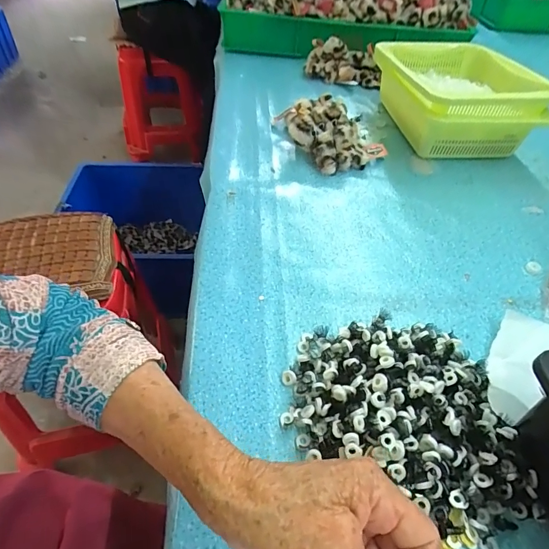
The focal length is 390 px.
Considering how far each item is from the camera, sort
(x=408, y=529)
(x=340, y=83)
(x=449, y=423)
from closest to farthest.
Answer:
(x=408, y=529) → (x=449, y=423) → (x=340, y=83)

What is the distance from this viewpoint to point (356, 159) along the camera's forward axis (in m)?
0.566

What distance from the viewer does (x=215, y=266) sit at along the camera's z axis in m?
0.428

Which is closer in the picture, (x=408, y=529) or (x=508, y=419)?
(x=408, y=529)

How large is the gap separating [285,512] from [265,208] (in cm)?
37.2

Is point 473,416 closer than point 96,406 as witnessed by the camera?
No

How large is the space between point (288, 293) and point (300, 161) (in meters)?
0.256

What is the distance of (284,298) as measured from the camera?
40.4 cm

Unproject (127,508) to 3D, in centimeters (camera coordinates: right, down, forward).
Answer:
(-15.7, 25.0, 40.7)

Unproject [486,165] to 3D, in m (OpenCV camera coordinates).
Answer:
(0.327, -0.168, 0.597)

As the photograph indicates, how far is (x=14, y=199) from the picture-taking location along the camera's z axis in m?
1.824

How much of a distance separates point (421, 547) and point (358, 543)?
0.045 m

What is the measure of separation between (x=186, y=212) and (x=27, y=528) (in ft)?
4.047

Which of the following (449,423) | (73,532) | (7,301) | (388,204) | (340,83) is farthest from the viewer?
(340,83)

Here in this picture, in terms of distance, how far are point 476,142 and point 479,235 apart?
174 millimetres

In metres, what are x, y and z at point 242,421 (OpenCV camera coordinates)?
(-0.026, 0.121, 0.313)

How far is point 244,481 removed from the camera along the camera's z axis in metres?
0.201

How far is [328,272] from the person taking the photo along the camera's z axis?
43.2 cm

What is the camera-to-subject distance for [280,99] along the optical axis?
2.407ft

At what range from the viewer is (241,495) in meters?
0.196

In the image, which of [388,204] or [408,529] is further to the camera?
[388,204]

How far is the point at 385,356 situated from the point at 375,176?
31.8 cm

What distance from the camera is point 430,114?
55.4cm
